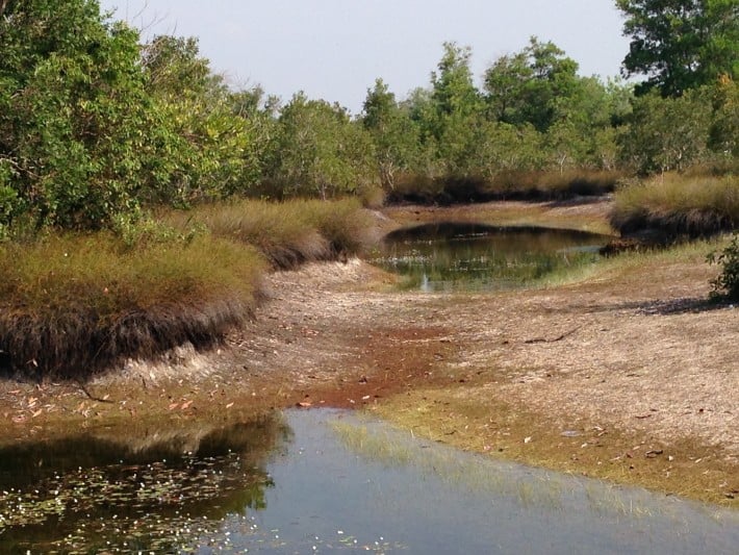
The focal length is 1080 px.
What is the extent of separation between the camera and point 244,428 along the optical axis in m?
18.1

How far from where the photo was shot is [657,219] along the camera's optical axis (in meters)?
44.0

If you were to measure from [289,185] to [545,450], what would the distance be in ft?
117

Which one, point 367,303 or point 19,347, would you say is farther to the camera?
point 367,303

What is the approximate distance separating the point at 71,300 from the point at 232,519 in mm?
7206

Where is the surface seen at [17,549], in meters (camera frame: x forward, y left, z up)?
(12.02, 3.94, -3.04)

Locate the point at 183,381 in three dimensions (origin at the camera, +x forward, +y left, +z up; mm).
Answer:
(19859, 3432, -1922)

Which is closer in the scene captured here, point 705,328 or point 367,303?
point 705,328

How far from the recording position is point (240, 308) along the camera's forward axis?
2180 cm

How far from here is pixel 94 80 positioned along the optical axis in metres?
21.1

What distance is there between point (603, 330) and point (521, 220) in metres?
48.4

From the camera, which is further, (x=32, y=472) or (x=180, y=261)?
(x=180, y=261)

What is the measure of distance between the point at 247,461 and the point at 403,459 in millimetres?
2315

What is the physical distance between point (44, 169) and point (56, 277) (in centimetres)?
211

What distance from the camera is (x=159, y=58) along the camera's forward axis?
2914cm

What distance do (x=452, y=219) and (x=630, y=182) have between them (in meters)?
14.9

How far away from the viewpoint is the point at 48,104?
62.6ft

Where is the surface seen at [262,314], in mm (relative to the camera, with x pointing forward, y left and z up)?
(24641, 2445, -859)

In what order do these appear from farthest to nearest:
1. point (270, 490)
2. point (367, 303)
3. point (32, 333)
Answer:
point (367, 303) > point (32, 333) > point (270, 490)

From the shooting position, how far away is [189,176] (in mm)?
24547

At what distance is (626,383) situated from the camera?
57.9 ft

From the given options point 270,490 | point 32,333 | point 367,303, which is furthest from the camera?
point 367,303

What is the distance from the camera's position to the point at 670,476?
44.4 feet
